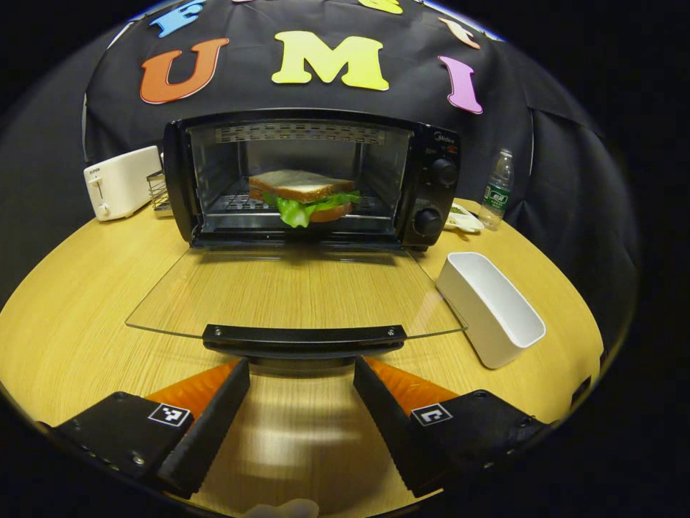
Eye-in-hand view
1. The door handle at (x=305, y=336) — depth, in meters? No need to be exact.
Around 0.14 m.
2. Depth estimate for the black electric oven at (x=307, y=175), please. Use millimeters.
Around 284 mm.
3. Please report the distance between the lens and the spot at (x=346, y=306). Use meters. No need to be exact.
Around 0.22 m.
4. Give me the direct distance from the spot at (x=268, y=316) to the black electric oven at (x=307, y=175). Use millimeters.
Around 207 mm.
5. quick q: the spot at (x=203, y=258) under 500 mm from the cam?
Yes.
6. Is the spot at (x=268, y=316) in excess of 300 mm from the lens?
No.
